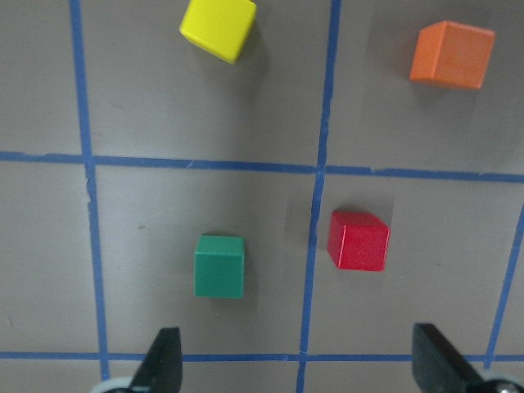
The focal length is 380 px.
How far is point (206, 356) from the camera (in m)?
0.501
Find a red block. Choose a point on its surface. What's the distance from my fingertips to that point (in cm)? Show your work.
Where the fingertips would meet: pixel (293, 334), depth ≈ 16.0 cm
Red block: pixel (358, 239), depth ≈ 41.4 cm
Forward = object depth − fingertip depth = 41.4 − 16.0 = 25.4 cm
Right of the fingertips ≈ 9.0 cm
Down from the fingertips ≈ -1.2 cm
Distance = √(forward² + right² + down²) = √(25.4² + 9.0² + (-1.2)²) = 27.0 cm
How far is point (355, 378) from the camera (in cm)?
52.7
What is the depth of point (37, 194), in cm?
42.7
